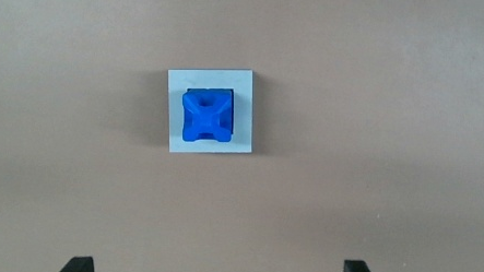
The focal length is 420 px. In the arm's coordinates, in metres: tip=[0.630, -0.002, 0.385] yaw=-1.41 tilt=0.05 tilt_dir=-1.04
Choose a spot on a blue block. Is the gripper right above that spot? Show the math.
Blue block: at (208, 107)
Going straight down, the gripper lands at: (232, 132)
Gap right in the image ≈ -0.020 m
Gap up in the image ≈ 0.035 m
Image right, in the arm's axes = (cos(yaw), sin(yaw)) = (cos(-1.41), sin(-1.41)) = (0.160, -0.987)
Image up, in the arm's axes = (-sin(yaw), cos(yaw)) = (0.987, 0.160)
Move = gap right × image right + gap up × image up = -0.020 × (0.160, -0.987) + 0.035 × (0.987, 0.160) = (0.031, 0.025) m
Target = tip + move = (0.630, -0.002) + (0.031, 0.025) = (0.661, 0.023) m
Distance to move = √(0.031² + 0.025²) = 0.040 m
Lined up (within 0.02 m)? 0.040 ≥ 0.02, so no
